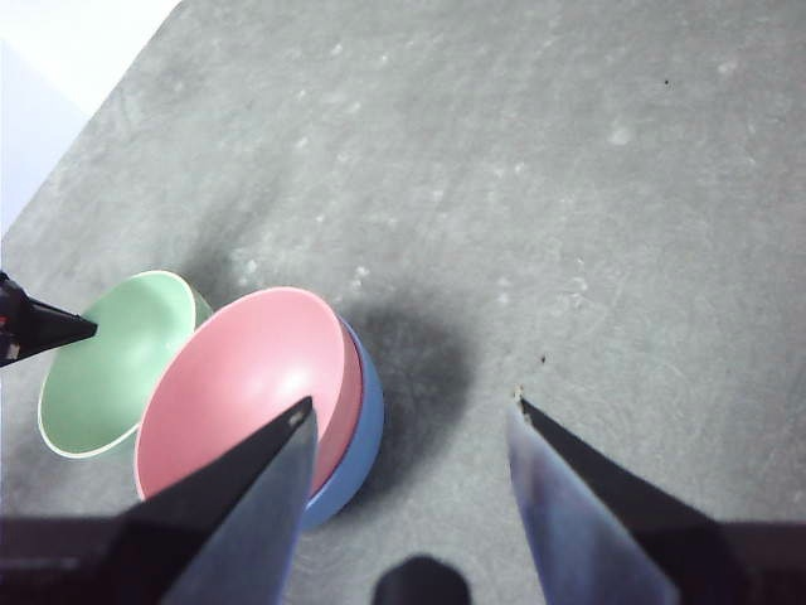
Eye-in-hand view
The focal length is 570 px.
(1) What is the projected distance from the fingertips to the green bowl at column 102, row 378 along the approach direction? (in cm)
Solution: About 30.0 centimeters
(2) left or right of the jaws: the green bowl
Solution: Left
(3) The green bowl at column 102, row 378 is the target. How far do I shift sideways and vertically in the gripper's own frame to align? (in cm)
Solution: 25.5 centimeters left, 15.7 centimeters down
